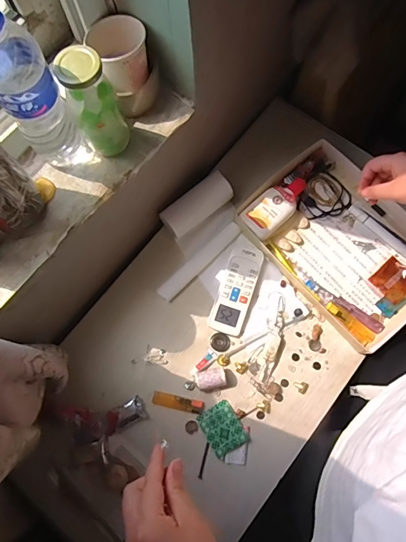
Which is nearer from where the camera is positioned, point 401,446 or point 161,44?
point 401,446

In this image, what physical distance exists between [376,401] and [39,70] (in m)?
0.53

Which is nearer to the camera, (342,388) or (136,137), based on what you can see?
(136,137)

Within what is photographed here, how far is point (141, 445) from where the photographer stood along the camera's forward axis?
61.4cm

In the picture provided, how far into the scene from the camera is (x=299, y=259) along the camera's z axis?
68.6 centimetres

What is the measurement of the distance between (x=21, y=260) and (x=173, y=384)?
296mm

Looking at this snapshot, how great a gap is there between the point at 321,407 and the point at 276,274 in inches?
8.65

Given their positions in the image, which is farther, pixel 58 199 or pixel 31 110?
pixel 58 199

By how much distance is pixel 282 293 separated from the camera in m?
0.67

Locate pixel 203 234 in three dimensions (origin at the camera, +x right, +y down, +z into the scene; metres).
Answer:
(0.002, -0.063, 0.702)

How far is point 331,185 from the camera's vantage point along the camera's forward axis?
2.353ft

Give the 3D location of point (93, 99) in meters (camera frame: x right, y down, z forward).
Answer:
(-0.120, -0.188, 0.447)

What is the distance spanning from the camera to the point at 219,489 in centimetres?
59.7

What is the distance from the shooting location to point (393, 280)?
665 millimetres

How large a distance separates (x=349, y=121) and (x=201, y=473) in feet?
2.63

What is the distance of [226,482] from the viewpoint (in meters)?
0.60

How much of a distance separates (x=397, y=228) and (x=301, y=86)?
0.30 m

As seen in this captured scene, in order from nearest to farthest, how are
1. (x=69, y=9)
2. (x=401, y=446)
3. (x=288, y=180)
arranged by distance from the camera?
(x=401, y=446)
(x=69, y=9)
(x=288, y=180)

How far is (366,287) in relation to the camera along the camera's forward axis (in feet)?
2.20

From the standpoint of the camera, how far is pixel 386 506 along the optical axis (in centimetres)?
29.4

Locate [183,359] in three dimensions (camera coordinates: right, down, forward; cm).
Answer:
(-3.1, 14.1, 64.8)

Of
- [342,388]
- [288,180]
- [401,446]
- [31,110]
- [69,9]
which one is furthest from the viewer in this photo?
[288,180]

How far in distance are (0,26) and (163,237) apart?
1.327ft
